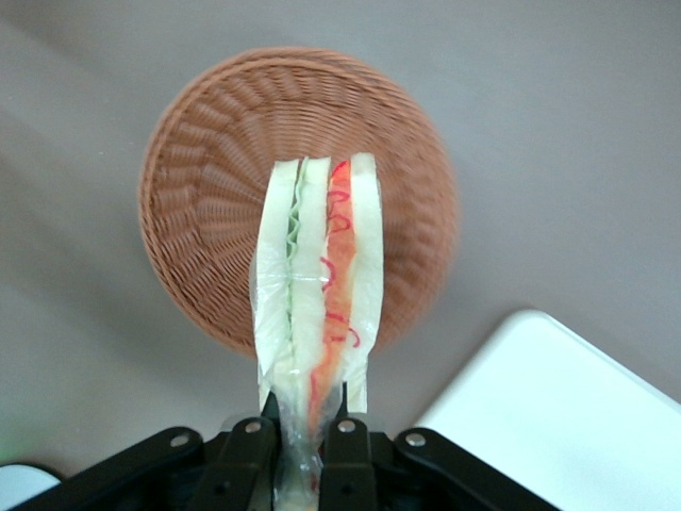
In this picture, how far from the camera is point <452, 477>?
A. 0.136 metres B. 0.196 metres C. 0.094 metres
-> C.
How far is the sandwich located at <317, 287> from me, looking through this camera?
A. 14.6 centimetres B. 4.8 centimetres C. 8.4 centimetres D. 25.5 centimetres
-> A.
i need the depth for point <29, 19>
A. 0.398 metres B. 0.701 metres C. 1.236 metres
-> A.
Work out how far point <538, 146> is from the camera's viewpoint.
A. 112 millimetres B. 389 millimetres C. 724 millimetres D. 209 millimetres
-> B.
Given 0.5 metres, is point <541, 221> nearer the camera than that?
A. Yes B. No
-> A.
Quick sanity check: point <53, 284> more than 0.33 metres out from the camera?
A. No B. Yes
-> B.
